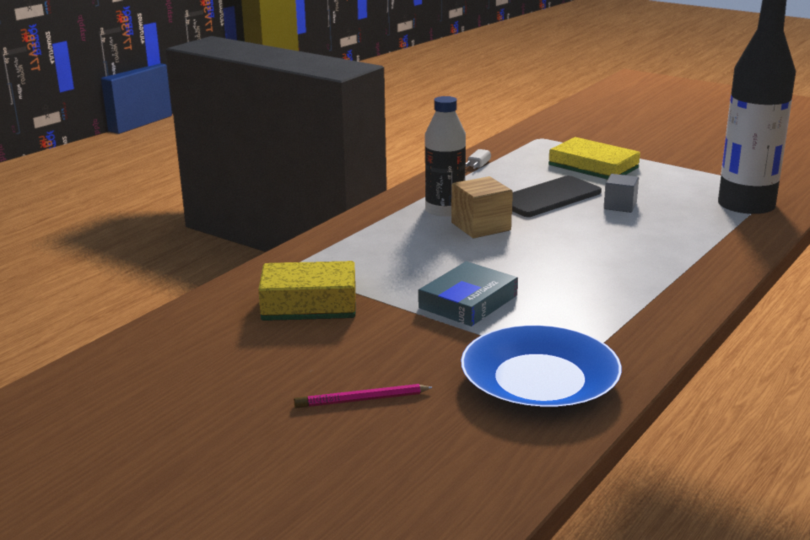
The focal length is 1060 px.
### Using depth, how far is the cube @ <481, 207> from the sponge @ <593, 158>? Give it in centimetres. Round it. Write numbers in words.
Twenty-nine centimetres

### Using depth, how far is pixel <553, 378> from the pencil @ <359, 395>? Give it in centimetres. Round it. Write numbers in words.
Nineteen centimetres

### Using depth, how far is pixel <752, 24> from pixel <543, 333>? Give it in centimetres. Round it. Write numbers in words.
Four hundred sixty-three centimetres

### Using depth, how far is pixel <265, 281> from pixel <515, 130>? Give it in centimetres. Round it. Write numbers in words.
Seventy-two centimetres

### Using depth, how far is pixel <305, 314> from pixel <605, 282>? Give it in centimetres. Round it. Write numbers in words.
Thirty-five centimetres

